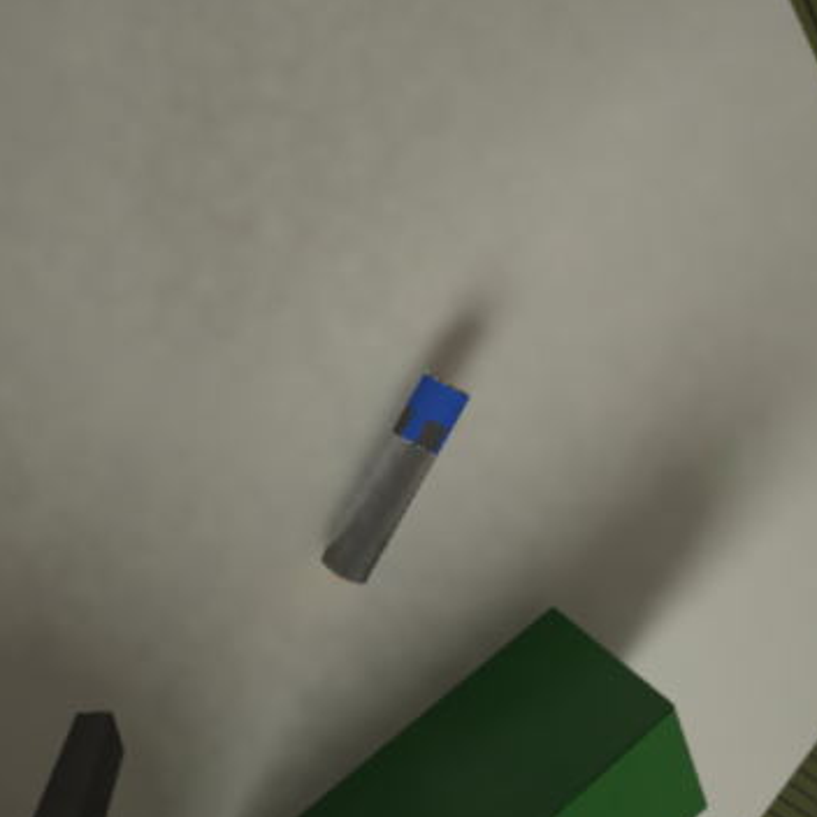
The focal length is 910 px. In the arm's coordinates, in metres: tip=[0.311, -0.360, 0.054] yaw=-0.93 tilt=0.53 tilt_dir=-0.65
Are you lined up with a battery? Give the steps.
Battery: at (395, 479)
Where the gripper would land: (296, 521)
Gap right in the picture ≈ 0.017 m
Gap up in the picture ≈ 0.008 m
Picture right, in the arm's axes = (cos(yaw), sin(yaw)) = (cos(-0.93), sin(-0.93)) = (0.598, -0.802)
Picture up, in the arm's axes = (-sin(yaw), cos(yaw)) = (0.802, 0.598)
Move = gap right × picture right + gap up × picture up = 0.017 × (0.598, -0.802) + 0.008 × (0.802, 0.598) = (0.017, -0.009) m
New position = tip + move = (0.311, -0.360) + (0.017, -0.009) = (0.328, -0.369) m
Distance to move = √(0.017² + (-0.009)²) = 0.019 m
Lined up (within 0.02 m)? 0.019 < 0.02, so yes
